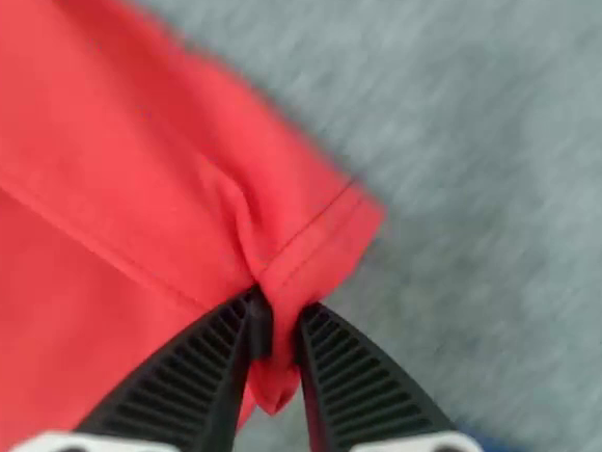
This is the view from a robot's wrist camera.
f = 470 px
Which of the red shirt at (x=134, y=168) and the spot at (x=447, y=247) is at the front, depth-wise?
The red shirt at (x=134, y=168).
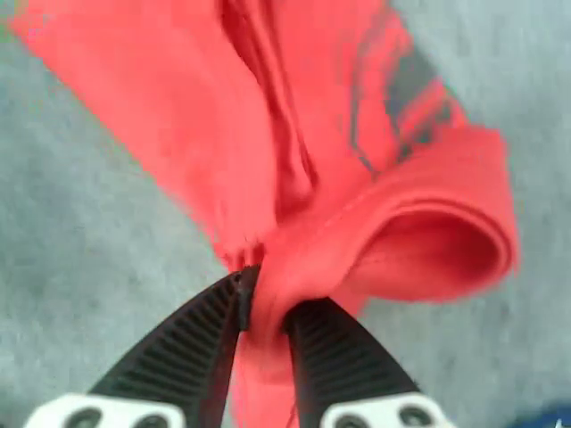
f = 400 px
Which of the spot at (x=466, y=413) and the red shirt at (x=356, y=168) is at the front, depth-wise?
The red shirt at (x=356, y=168).
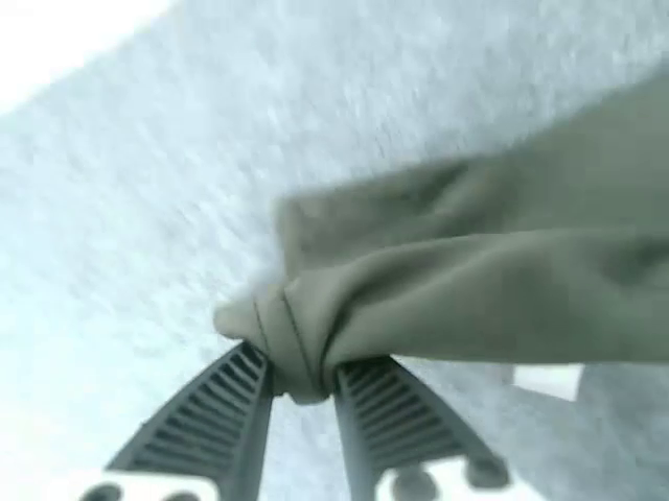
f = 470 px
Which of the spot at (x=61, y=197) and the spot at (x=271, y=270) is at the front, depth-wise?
The spot at (x=271, y=270).
